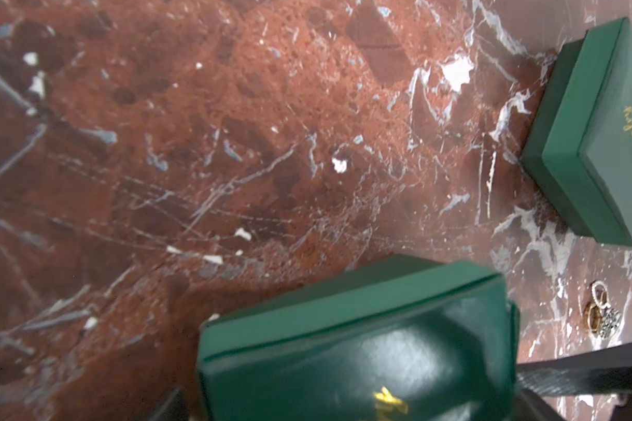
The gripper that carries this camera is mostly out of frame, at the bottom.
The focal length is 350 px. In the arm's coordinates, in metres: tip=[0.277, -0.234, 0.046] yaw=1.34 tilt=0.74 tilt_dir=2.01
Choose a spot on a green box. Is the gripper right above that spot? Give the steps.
Green box: at (352, 387)
Going straight down, the gripper lands at: (352, 409)
Gap right in the image ≈ -0.004 m
Gap up in the image ≈ 0.009 m
Image right, in the arm's axes = (cos(yaw), sin(yaw)) = (cos(1.34), sin(1.34)) = (0.229, 0.973)
Image up, in the arm's axes = (-sin(yaw), cos(yaw)) = (-0.973, 0.229)
Move = gap right × image right + gap up × image up = -0.004 × (0.229, 0.973) + 0.009 × (-0.973, 0.229) = (-0.010, -0.002) m
Goal = tip + move = (0.277, -0.234) + (-0.010, -0.002) = (0.267, -0.236) m
Length of the move = √((-0.010)² + (-0.002)²) = 0.010 m
Lined up (within 0.02 m)? 0.010 < 0.02, so yes
